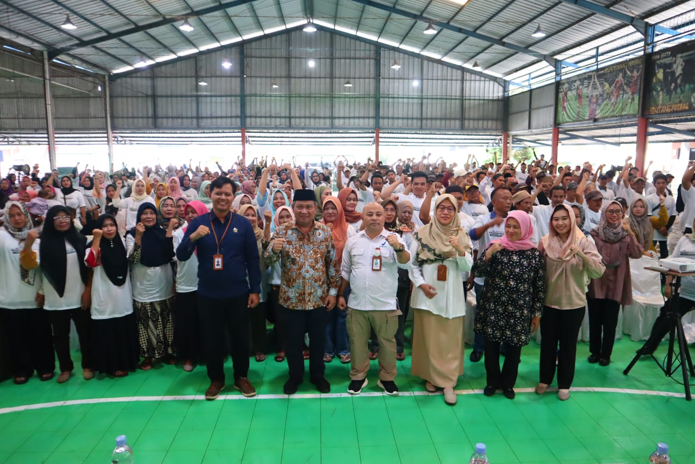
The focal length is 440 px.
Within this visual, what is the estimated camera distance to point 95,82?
747 inches

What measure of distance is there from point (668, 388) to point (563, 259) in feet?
5.11

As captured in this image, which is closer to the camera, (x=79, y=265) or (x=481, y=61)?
(x=79, y=265)

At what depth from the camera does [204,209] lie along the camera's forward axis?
3.93m

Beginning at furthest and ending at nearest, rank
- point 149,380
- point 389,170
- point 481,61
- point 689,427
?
point 481,61 > point 389,170 > point 149,380 > point 689,427

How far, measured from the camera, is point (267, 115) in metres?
20.2

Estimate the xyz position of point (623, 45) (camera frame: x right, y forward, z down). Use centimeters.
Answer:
(842, 1329, -569)

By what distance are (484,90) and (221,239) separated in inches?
787

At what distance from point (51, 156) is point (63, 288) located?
13.9 meters

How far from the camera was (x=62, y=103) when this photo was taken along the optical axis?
19938 millimetres

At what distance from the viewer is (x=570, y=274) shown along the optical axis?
10.9 feet

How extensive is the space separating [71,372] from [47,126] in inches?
538

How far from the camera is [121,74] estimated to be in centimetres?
1959

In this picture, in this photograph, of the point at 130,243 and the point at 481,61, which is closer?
the point at 130,243

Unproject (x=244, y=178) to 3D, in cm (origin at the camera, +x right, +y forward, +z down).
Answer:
(-225, 946, -116)

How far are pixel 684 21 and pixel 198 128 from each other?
17.9 meters

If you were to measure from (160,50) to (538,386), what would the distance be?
1934 cm

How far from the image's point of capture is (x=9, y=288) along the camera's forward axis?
3.56 meters

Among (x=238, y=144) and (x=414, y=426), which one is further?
(x=238, y=144)

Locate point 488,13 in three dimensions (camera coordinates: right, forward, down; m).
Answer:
(4.50, 13.86, -6.93)

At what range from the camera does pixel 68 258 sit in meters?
3.58

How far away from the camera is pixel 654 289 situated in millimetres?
4750

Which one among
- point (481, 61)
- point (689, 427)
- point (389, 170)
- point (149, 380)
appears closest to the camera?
point (689, 427)
